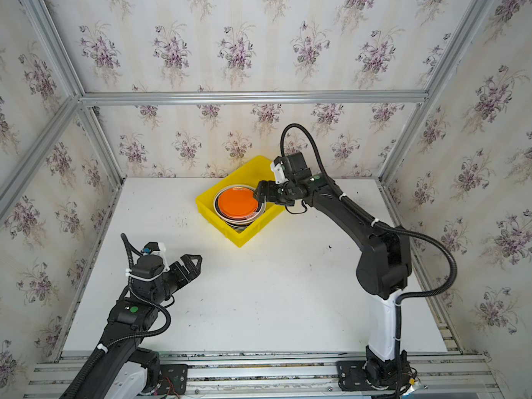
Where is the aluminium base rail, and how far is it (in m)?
(227, 385), 0.738 m
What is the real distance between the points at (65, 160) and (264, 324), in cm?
82.4
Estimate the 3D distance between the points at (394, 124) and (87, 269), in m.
1.27
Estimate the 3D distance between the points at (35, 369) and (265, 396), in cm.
61.9
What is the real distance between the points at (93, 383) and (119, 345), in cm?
6.7
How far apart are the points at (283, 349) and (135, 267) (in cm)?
48.0
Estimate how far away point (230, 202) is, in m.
1.04
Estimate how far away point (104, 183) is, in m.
1.17
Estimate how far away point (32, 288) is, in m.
0.77
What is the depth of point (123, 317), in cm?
56.1
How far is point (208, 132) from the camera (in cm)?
113.4
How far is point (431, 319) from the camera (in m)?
0.86
